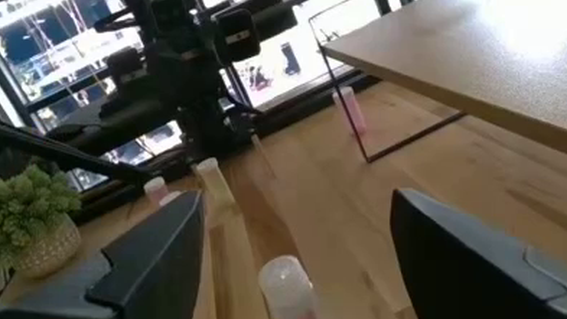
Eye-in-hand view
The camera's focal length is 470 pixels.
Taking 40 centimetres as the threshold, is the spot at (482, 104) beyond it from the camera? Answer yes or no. No
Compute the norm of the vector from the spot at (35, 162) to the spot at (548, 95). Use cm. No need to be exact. Around 74 centimetres
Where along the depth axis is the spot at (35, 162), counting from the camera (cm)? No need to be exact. Around 74 centimetres
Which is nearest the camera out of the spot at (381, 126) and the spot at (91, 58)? The spot at (381, 126)
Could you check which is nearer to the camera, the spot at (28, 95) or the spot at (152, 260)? The spot at (152, 260)
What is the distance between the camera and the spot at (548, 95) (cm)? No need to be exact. Around 21 centimetres
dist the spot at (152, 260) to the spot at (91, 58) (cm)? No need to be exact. Around 349 centimetres
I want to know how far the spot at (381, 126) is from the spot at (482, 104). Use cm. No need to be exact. Around 39 centimetres
